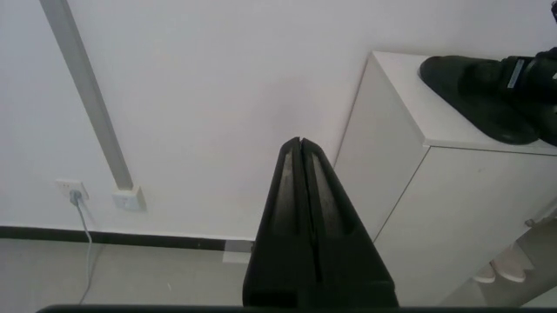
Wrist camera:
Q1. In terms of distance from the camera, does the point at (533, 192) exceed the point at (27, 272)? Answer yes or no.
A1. no

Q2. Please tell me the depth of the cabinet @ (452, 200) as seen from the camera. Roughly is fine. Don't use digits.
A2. three hundred twenty-five millimetres

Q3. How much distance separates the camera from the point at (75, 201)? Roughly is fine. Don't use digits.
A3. six hundred thirty-nine millimetres

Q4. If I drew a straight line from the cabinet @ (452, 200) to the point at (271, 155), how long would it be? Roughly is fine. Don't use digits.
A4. three hundred thirty-two millimetres

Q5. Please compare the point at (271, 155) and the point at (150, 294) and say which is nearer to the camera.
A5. the point at (271, 155)

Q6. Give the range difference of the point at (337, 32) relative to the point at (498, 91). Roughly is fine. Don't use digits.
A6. one hundred three millimetres

